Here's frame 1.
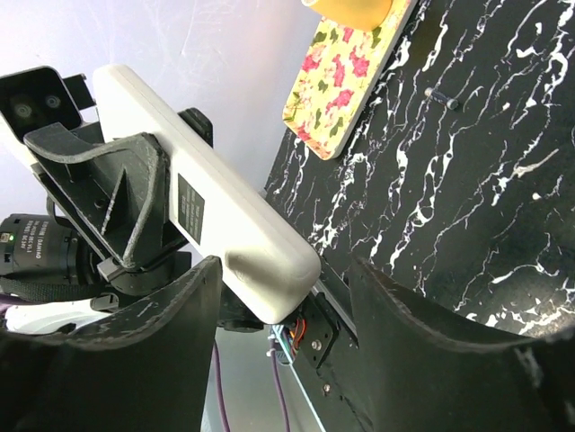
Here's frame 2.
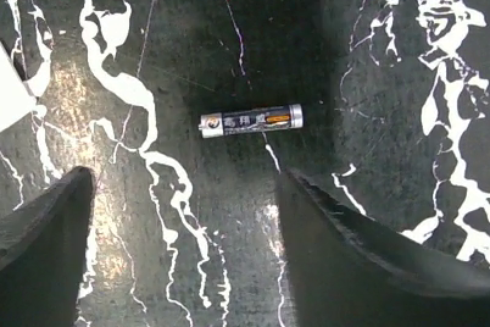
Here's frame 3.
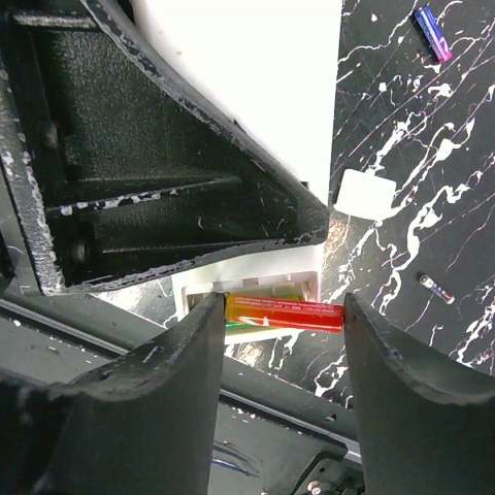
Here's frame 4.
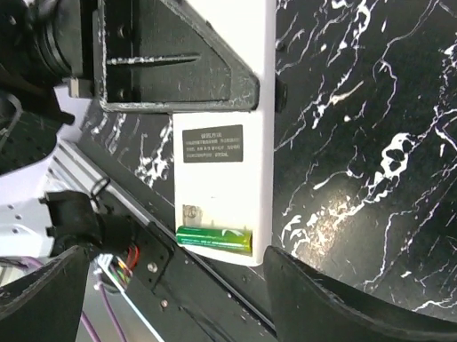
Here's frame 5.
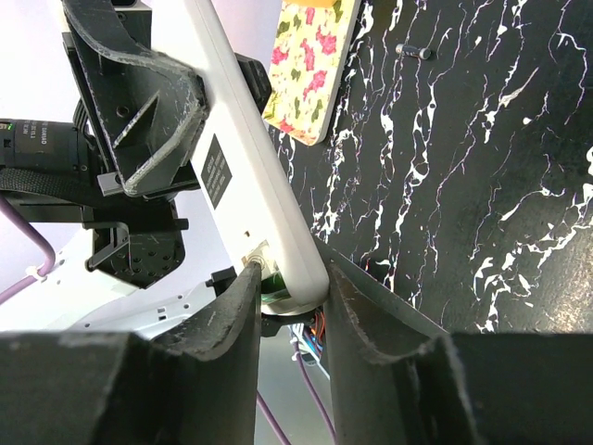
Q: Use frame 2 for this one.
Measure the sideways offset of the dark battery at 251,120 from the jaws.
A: Right: 2.7 cm
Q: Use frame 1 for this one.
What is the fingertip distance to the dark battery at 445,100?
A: 30.5 cm
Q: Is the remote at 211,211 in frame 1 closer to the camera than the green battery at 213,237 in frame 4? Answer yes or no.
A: Yes
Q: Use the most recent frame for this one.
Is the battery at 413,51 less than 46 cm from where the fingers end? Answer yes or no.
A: Yes
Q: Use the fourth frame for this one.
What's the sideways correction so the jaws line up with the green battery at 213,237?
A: Right: 1.8 cm
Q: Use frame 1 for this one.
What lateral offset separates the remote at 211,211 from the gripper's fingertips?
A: Left: 3.0 cm
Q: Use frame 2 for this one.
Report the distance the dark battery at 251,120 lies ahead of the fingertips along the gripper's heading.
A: 4.9 cm
